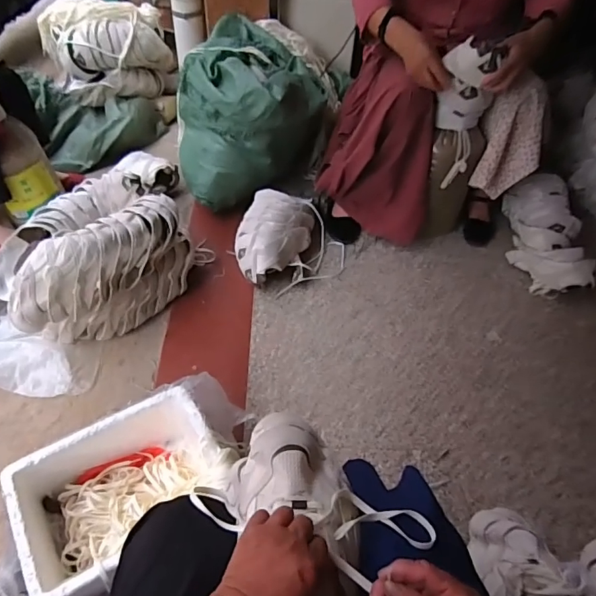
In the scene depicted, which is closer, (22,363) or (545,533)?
(545,533)

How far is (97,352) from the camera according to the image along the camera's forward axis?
1.134m

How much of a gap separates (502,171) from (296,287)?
2.027 ft

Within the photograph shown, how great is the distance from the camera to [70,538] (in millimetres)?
770

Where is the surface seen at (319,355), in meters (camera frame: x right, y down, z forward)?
(0.051, 0.144, 1.127)

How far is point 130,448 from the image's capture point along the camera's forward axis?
87.8 cm

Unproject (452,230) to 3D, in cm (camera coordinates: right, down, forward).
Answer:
(45.8, -19.5, 141.4)

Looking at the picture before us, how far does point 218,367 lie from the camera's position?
1.094m

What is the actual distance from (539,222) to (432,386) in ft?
1.975

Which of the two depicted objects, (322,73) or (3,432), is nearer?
(3,432)

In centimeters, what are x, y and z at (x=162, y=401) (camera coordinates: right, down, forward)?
(-25.5, 19.7, 85.1)

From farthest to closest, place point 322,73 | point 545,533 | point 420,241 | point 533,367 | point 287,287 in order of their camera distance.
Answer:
1. point 322,73
2. point 420,241
3. point 287,287
4. point 533,367
5. point 545,533

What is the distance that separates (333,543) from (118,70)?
181.7 cm

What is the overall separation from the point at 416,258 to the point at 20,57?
205.0 centimetres

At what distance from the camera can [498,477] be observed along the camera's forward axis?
3.077ft

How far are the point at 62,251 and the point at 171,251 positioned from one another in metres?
0.264

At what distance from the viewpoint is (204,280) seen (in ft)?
4.173

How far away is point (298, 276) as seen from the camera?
1.268 metres

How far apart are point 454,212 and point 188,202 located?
0.822 meters

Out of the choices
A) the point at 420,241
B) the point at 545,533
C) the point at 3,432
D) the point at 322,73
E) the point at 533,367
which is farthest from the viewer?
the point at 322,73

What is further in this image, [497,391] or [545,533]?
[497,391]

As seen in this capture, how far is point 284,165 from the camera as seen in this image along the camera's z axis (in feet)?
5.037

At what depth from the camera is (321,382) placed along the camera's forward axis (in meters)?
1.073
